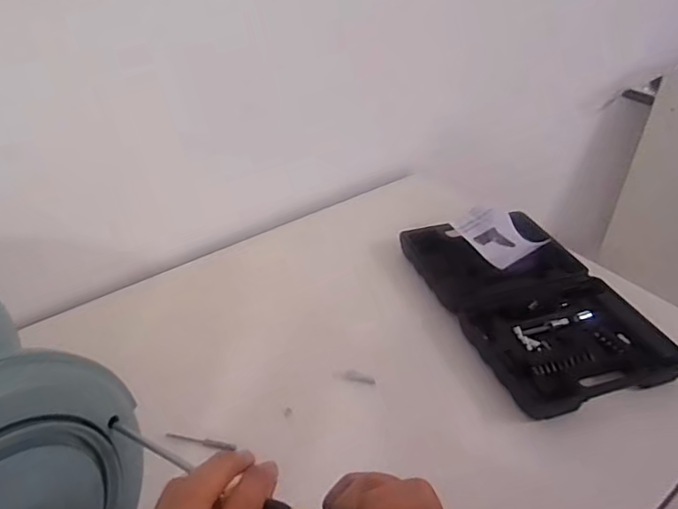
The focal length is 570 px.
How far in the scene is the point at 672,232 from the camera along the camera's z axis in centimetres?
149.1

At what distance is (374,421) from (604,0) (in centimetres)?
119.4

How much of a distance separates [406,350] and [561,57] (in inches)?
40.13

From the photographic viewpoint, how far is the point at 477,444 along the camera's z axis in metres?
0.586

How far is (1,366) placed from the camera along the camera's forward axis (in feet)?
1.139

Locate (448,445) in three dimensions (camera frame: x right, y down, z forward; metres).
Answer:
(0.112, 0.196, 0.587)

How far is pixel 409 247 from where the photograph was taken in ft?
2.679

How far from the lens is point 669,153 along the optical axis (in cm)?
137.2

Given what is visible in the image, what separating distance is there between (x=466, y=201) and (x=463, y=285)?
81.5cm

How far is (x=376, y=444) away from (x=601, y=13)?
120.2cm

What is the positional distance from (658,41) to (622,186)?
35.8cm

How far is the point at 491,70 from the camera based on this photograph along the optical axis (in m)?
1.454

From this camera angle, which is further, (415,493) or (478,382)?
(478,382)

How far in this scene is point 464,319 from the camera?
0.693 meters

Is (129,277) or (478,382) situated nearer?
(478,382)

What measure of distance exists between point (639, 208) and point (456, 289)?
3.113ft

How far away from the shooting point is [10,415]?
1.146 feet

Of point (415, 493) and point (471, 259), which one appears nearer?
point (415, 493)

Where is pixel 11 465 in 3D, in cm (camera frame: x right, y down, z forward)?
(-20.5, 13.2, 35.4)

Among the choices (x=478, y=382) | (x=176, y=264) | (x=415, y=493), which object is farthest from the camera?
(x=176, y=264)

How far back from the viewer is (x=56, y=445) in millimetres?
379

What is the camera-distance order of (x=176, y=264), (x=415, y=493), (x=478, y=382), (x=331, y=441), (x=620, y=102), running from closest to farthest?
(x=415, y=493) < (x=331, y=441) < (x=478, y=382) < (x=176, y=264) < (x=620, y=102)

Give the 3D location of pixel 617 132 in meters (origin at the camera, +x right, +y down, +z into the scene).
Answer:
(0.682, -0.300, 1.416)
